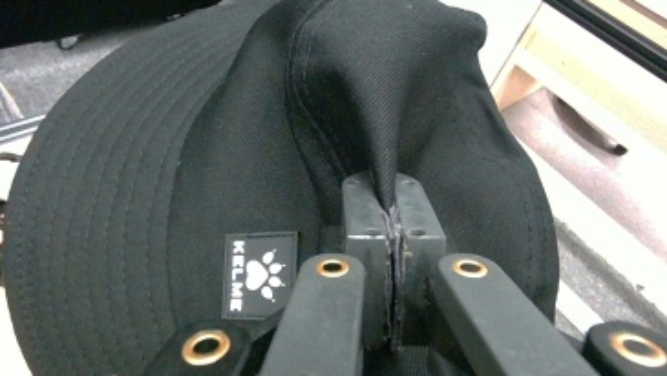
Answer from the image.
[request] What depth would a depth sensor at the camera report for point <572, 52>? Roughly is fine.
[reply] 4 ft
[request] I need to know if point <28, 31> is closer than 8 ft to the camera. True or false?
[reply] True
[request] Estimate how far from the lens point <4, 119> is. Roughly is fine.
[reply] 4 ft
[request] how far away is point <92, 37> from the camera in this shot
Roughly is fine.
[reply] 5 ft
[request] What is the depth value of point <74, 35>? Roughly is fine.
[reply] 5 ft
